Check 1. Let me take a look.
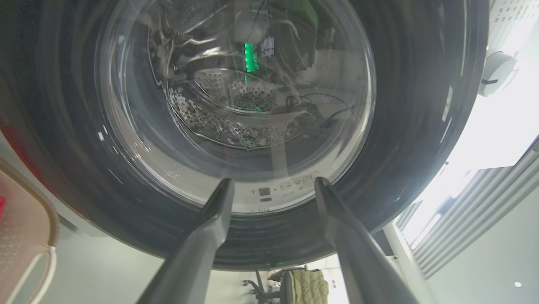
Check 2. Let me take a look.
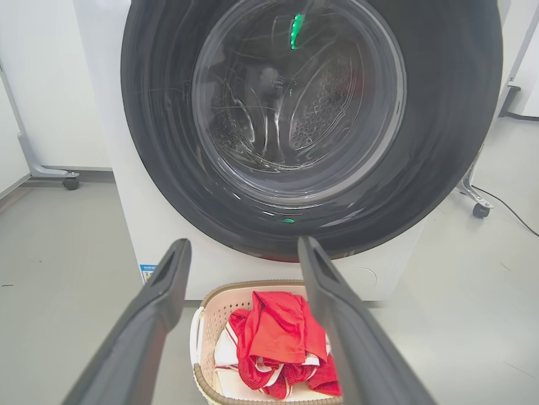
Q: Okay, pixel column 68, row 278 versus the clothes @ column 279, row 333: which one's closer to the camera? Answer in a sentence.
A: The nearer to the camera, of pixel column 68, row 278 and the clothes @ column 279, row 333, is the clothes @ column 279, row 333.
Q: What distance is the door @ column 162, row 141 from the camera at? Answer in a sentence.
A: The estimated depth of the door @ column 162, row 141 from the camera is 37.3 centimetres.
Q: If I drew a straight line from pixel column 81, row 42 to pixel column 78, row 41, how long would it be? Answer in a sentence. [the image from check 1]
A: The real-world distance between pixel column 81, row 42 and pixel column 78, row 41 is approximately 0.3 centimetres.
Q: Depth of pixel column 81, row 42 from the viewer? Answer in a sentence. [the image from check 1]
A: The camera's distance to pixel column 81, row 42 comes out to 16.5 centimetres.
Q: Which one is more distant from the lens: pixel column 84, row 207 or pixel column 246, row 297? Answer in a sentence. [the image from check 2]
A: Of pixel column 84, row 207 and pixel column 246, row 297, the one sitting further away is pixel column 84, row 207.
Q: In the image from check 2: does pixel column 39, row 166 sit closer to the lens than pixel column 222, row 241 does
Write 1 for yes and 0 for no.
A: 0
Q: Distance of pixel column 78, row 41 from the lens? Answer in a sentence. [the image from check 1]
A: The camera sees pixel column 78, row 41 at a depth of 16.3 centimetres.
